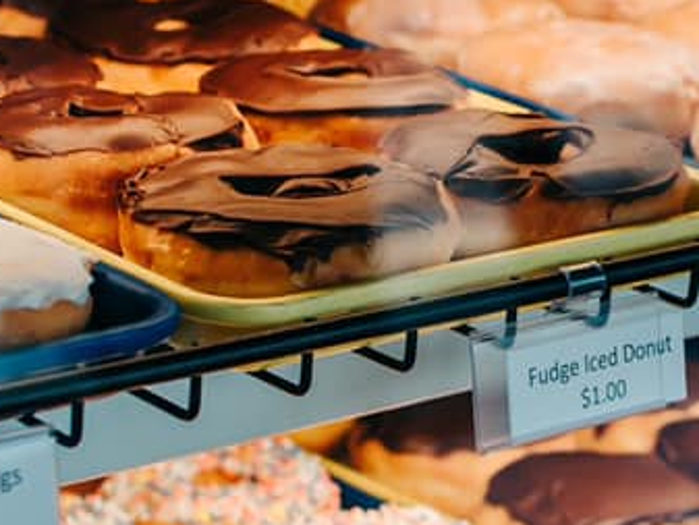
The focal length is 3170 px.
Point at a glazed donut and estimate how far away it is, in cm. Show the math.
Location: (287, 218)
Endpoints: (121, 223), (457, 218)
Apparent span = sqrt((457 - 121)**2 + (223 - 218)**2) = 336 px
True span ~ 9.0 cm
Depth = focal length * true span / apparent span = 3170 * 9.0 / 336 = 84.9 cm
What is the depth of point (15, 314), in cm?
79.4
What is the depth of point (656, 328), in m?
0.89
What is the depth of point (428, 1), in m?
1.08
